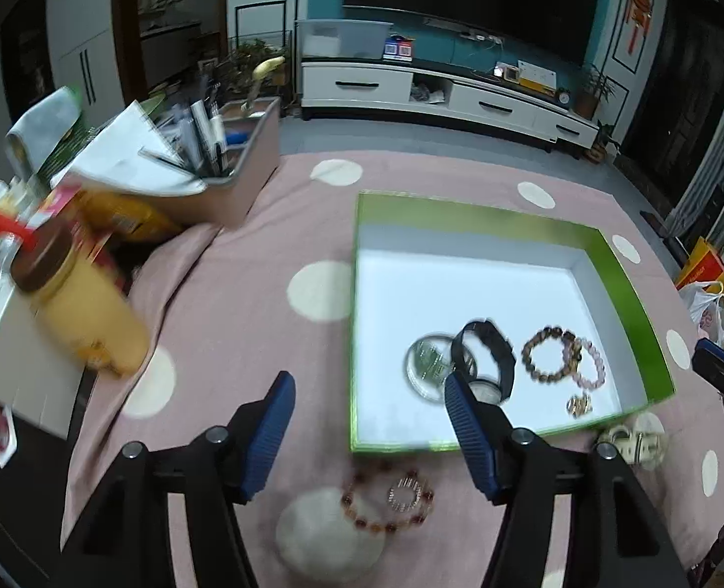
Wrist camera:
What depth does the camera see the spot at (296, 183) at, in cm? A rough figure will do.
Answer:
The camera is 38 cm from the spot at (296, 183).
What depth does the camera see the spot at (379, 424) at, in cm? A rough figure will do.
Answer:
The camera is 21 cm from the spot at (379, 424).
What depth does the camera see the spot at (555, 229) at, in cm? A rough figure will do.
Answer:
The camera is 27 cm from the spot at (555, 229).
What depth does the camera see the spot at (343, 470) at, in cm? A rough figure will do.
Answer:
The camera is 18 cm from the spot at (343, 470).
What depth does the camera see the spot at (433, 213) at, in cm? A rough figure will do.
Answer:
The camera is 27 cm from the spot at (433, 213).
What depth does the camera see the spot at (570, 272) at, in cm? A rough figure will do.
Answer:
The camera is 32 cm from the spot at (570, 272).
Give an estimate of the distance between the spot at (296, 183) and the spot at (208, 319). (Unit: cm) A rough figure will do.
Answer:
That's roughly 22 cm.
